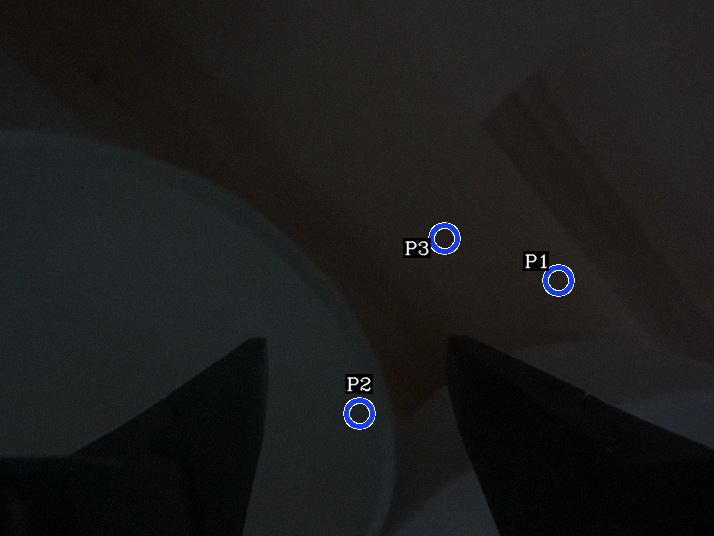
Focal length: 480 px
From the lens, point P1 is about 17.8 cm away.
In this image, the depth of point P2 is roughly 16.7 cm.
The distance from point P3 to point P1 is 4.5 cm.
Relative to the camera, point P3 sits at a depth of 16.7 cm.
